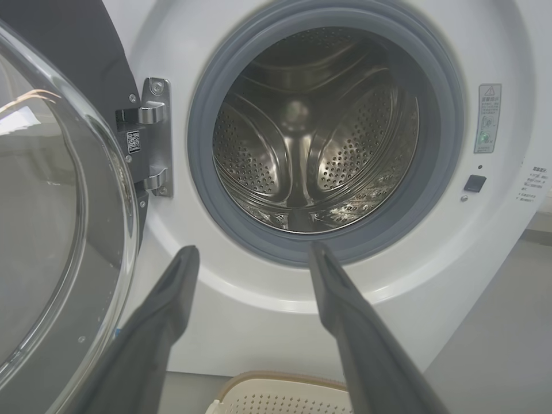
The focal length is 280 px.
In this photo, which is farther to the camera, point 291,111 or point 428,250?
point 291,111

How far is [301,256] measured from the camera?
16.46 inches

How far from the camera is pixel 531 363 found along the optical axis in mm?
714

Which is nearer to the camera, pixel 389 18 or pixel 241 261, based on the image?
pixel 389 18

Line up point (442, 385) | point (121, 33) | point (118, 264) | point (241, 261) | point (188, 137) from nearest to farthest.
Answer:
point (118, 264) → point (121, 33) → point (188, 137) → point (241, 261) → point (442, 385)

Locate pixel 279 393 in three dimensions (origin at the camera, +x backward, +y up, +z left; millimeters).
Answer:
(-439, -287, -5)

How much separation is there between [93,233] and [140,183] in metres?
0.095

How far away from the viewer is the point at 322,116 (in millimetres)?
634

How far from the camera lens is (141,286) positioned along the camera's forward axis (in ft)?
1.307

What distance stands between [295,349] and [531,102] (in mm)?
470

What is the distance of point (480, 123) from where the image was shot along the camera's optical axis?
0.333m

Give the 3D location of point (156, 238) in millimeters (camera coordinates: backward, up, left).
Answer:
(-369, -43, 160)

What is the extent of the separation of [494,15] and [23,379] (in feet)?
1.745

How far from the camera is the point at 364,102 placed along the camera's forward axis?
588mm

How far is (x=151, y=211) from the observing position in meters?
0.364

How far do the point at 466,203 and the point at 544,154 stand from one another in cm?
9.9

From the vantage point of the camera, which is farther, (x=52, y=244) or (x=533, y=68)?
(x=533, y=68)

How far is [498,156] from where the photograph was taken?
35.3cm

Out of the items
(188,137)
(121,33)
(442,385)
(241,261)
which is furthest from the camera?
(442,385)

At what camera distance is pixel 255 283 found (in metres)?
0.439

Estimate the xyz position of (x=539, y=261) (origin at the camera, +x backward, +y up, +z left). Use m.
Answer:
(-1.144, -0.216, -1.035)

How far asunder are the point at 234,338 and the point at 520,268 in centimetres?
115.9

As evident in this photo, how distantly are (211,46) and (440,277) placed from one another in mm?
426
